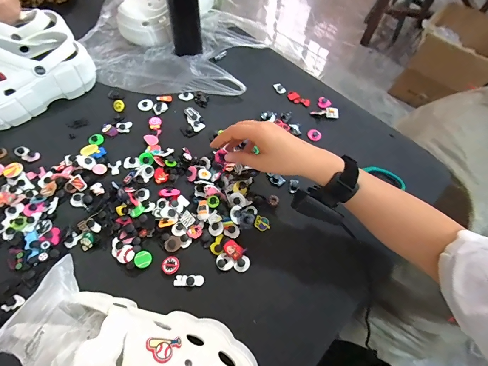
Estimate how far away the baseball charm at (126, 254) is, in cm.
39.7
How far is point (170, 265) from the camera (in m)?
0.392
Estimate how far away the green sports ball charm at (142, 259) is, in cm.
39.5
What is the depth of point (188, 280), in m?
0.383
